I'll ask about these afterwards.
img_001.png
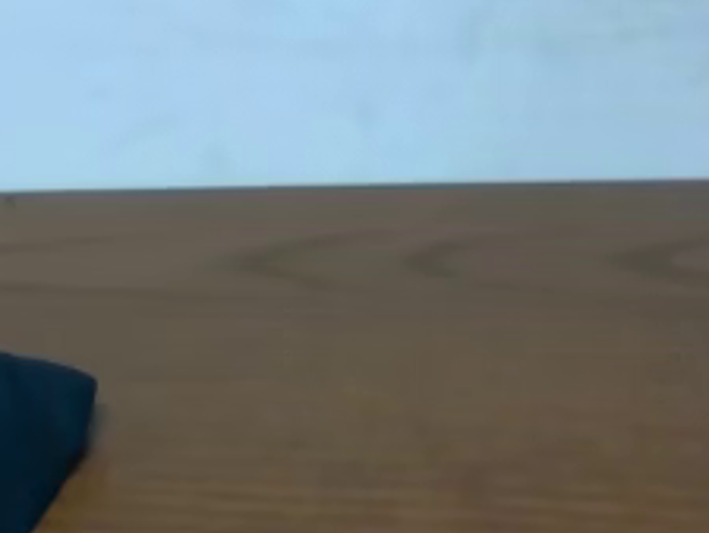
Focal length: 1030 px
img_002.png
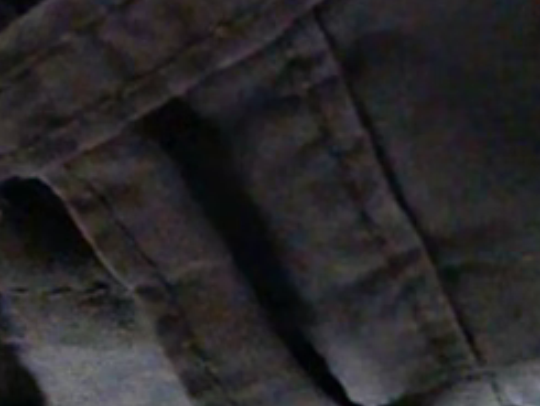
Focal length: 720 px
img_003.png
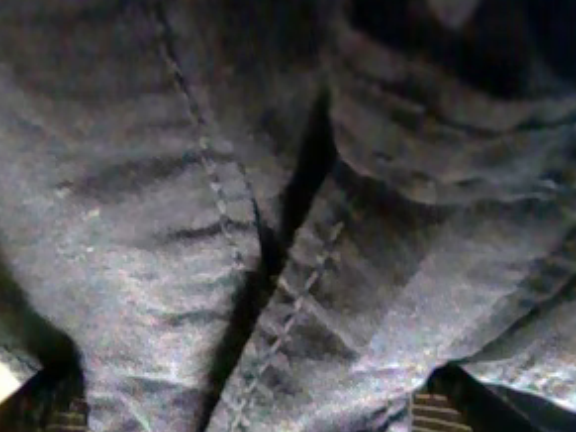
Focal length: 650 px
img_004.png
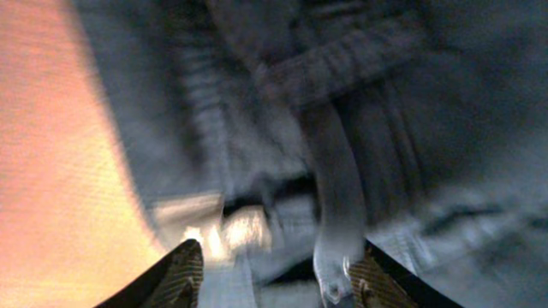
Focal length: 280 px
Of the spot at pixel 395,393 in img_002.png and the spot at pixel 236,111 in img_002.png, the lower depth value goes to the spot at pixel 236,111 in img_002.png.
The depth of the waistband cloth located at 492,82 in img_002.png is 3.2 in.
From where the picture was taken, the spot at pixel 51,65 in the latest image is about 3.7 in away.
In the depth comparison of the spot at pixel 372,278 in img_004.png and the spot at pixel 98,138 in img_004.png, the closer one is the spot at pixel 372,278 in img_004.png.
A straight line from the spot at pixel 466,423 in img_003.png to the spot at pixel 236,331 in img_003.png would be 1.2 in long.
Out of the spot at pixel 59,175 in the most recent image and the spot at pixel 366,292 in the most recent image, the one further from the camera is the spot at pixel 59,175 in the most recent image.
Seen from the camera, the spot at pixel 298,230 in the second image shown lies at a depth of 3.3 in.
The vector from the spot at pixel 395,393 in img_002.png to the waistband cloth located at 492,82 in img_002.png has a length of 1.7 in.
